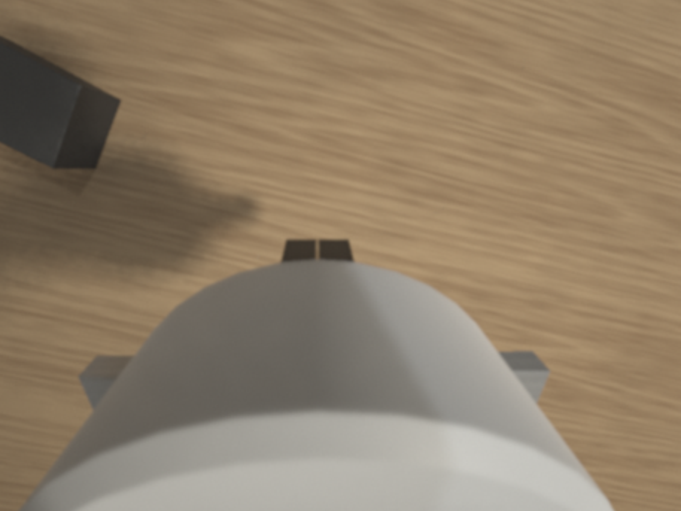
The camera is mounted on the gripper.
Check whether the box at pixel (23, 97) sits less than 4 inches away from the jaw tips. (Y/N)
N.
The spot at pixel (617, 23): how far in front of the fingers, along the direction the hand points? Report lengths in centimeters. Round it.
About 10 centimeters.
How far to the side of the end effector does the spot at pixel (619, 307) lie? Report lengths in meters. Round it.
About 0.22 meters right.
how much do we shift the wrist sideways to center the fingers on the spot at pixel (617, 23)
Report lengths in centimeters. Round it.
About 18 centimeters right, I think.
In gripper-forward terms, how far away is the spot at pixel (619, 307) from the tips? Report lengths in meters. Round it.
Roughly 0.06 meters.
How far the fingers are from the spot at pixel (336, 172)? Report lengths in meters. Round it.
About 0.08 meters straight-line.
